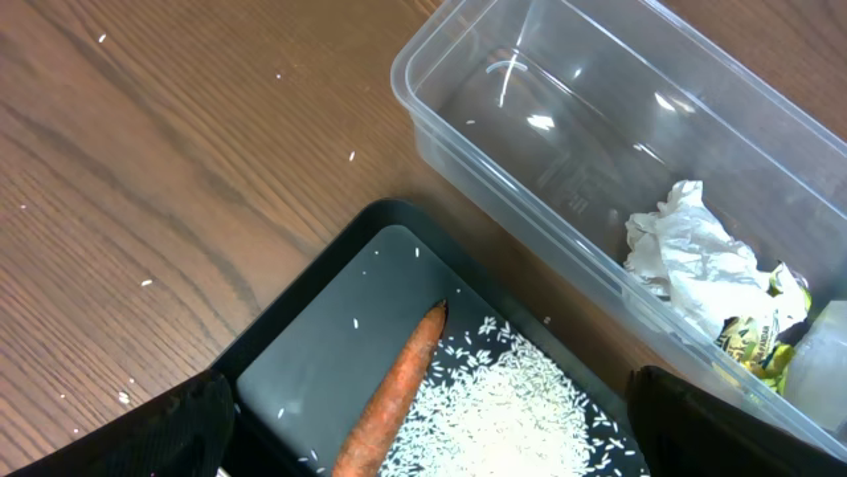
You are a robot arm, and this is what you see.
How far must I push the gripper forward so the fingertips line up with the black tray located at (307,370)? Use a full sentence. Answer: Moving straight along its axis, the tool tip reaches the level of the black tray located at (307,370) after 14.8 centimetres.
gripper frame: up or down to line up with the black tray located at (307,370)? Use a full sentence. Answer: For pointing at the black tray located at (307,370), the required vertical shift in gripper coordinates is down.
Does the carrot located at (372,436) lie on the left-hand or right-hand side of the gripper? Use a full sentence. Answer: Relative to my fingers, the carrot located at (372,436) is on my left.
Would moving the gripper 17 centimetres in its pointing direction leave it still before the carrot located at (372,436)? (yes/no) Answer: No
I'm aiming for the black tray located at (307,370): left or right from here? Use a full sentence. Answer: The lateral correction needed for the black tray located at (307,370) is to the left.
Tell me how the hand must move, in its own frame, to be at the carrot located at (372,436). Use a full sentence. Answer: In the end effector's own frame, reaching the carrot located at (372,436) takes a move of 3.2 centimetres to the left, 15.2 centimetres down and 11.2 centimetres forward.
